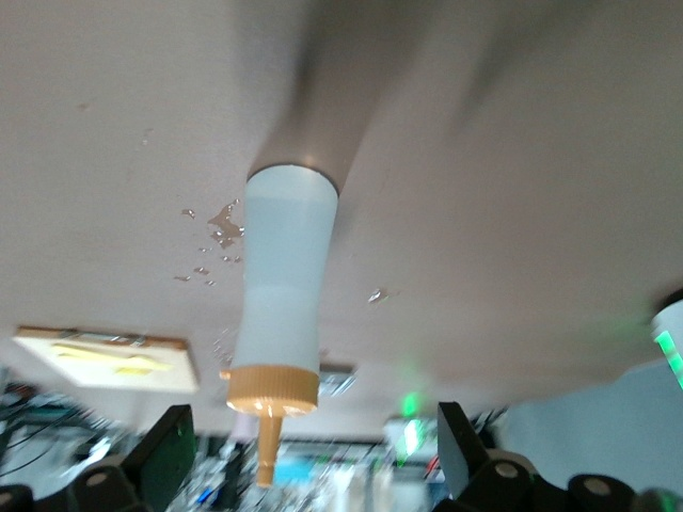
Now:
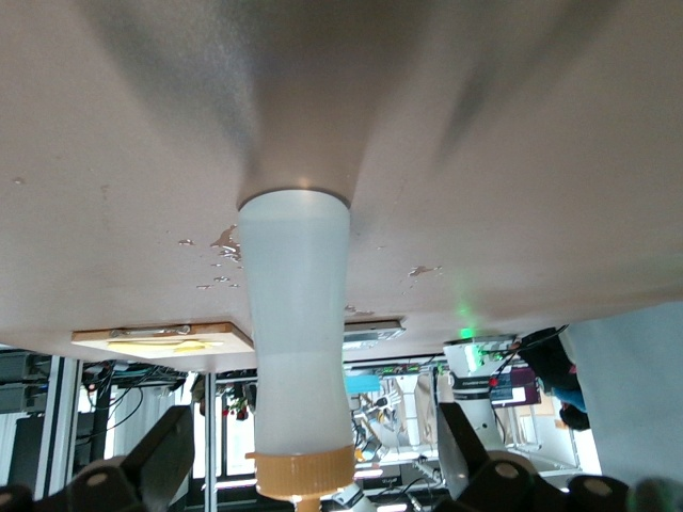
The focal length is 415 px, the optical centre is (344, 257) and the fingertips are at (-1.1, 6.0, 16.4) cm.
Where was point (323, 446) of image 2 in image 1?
[295, 363]
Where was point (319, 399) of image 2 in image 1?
[297, 327]
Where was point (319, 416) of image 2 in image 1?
[295, 341]
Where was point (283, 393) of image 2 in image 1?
[267, 316]
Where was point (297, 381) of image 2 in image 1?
[280, 308]
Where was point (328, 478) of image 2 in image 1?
[294, 392]
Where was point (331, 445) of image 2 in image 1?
[301, 364]
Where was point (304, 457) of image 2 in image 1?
[277, 367]
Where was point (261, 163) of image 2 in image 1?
[280, 132]
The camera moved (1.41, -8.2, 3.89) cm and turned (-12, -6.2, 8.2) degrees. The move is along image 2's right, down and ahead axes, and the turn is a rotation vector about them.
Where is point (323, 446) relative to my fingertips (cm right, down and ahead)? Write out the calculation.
Same point in image 1: (295, 363)
Lens distortion: small
With the camera's turn undone = (295, 363) rotated by (12, 6.2, -8.2) degrees = (350, 276)
Shift in y = 276 - 446 = -170 px
Pixels from centre = 276 - 257 = 19 px
Depth = (focal length * move down - pixels from centre * move ahead) / shift = (415 * (-8.2) - 19 * 3.89) / (-170) = (-3403 - 73.91) / (-170) = -3476.91 / (-170) = 20.5 cm
Right of the camera = (x - centre x) * depth / focal length = (323 - 344) * 20.5 / 415 = -1.0 cm
Down from the camera = (y - centre y) * depth / focal length = (446 - 257) * 20.5 / 415 = 9.3 cm
From the fingertips = (right, down, depth) - fingertips = (-1.0, 9.3, 20.5) - (-1.1, 6.0, 16.4) = (0.1, 3.3, 4.1) cm
Between the fingers? no
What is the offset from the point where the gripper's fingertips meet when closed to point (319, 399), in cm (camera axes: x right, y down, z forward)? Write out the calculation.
Same point in image 1: (297, 327)
Lens distortion: small
With the camera's turn undone = (297, 327) rotated by (12, 6.2, -8.2) degrees = (347, 242)
Shift in y = 242 - 399 = -157 px
Pixels from centre = 242 - 257 = -15 px
Depth = (focal length * move down - pixels from centre * move ahead) / shift = (415 * (-8.2) - (-15) * 3.89) / (-157) = (-3403 - (-58.35)) / (-157) = -3344.65 / (-157) = 21.3 cm
Right of the camera = (x - centre x) * depth / focal length = (319 - 344) * 21.3 / 415 = -1.3 cm
Down from the camera = (y - centre y) * depth / focal length = (399 - 257) * 21.3 / 415 = 7.3 cm
From the fingertips = (right, down, depth) - fingertips = (-1.3, 7.3, 21.3) - (-1.1, 6.0, 16.4) = (-0.2, 1.3, 4.9) cm
Between the fingers? no
